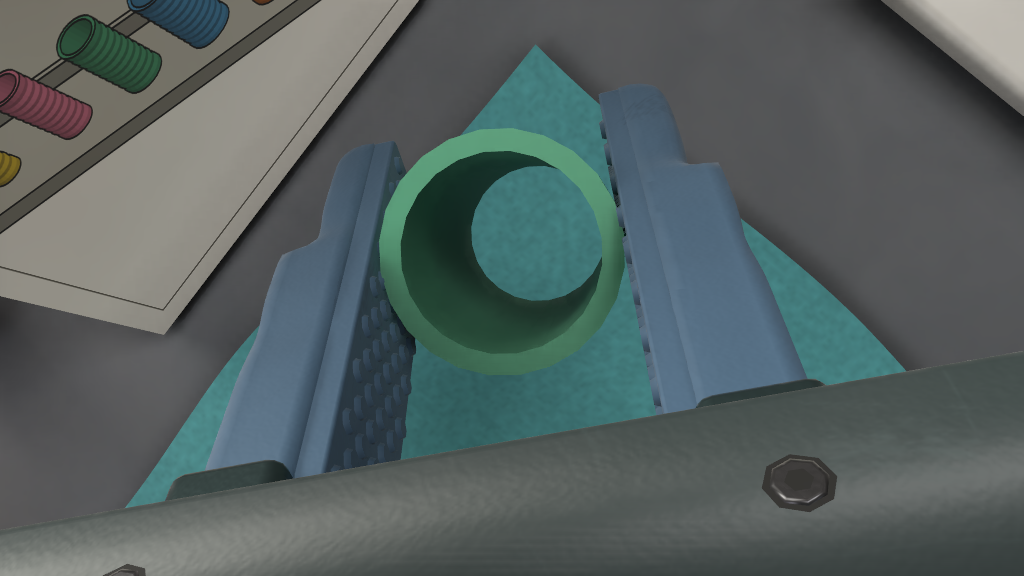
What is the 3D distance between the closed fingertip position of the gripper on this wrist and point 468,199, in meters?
0.017

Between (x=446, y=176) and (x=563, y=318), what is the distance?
0.098ft

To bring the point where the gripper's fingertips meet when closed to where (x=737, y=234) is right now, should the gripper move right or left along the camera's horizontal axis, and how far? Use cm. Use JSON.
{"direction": "right", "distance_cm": 2.7}

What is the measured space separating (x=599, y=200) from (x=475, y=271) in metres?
0.061

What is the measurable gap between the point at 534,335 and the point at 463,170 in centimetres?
2.7

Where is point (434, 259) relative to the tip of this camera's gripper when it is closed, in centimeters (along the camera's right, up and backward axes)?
(-1.2, -1.6, 0.7)

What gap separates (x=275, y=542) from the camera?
0.066 meters

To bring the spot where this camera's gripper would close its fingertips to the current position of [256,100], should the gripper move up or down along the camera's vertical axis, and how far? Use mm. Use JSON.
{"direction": "up", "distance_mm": 35}

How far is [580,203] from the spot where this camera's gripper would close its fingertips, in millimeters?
127

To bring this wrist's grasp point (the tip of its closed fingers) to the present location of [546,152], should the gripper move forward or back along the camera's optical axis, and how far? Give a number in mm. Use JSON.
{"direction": "back", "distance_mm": 34}

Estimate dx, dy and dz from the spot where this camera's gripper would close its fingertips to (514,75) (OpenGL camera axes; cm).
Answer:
(0.1, 4.5, -12.1)

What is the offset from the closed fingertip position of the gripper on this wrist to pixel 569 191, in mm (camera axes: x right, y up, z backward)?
(19, 9, -125)

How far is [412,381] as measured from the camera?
0.288 meters

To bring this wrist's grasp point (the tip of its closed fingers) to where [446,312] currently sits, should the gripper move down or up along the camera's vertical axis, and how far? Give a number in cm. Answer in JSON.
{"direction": "down", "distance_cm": 2.5}

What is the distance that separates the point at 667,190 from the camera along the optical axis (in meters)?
0.113

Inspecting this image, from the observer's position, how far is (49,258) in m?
0.251

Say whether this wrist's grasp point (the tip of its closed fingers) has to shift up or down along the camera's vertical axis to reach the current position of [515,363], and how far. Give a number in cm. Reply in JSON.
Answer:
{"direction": "down", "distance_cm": 3.1}

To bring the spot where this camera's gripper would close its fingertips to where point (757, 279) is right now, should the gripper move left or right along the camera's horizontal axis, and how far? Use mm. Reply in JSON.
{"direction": "right", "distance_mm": 27}

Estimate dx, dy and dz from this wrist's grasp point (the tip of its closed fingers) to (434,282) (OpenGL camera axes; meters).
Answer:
(-0.012, -0.020, 0.012)

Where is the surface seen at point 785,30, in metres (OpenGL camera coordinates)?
(0.083, 0.079, -0.267)
